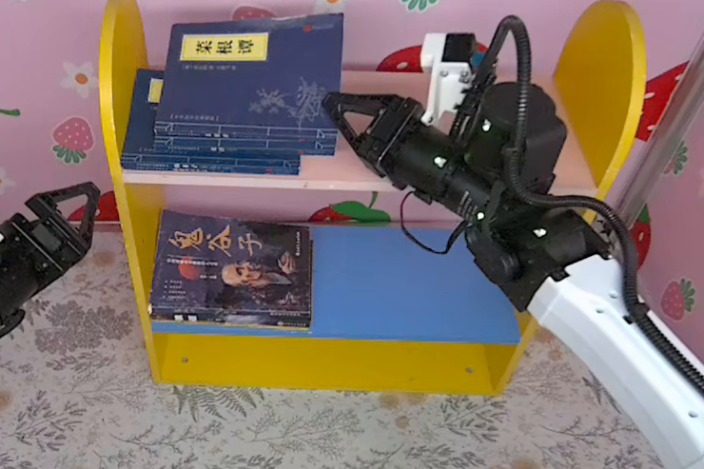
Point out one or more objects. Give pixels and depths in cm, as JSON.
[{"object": "dark portrait cover book", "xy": [209, 268], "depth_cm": 93.3}]
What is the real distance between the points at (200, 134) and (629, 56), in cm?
41.3
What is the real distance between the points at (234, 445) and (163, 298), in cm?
23.7
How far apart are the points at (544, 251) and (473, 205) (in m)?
0.080
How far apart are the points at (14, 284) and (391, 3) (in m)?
0.683
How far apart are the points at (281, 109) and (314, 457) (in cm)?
48.9
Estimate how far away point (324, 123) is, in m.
0.689
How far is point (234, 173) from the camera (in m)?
0.711
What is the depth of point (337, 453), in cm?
96.2
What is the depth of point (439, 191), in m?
0.623
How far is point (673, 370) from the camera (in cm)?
49.0
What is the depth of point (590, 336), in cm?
52.6
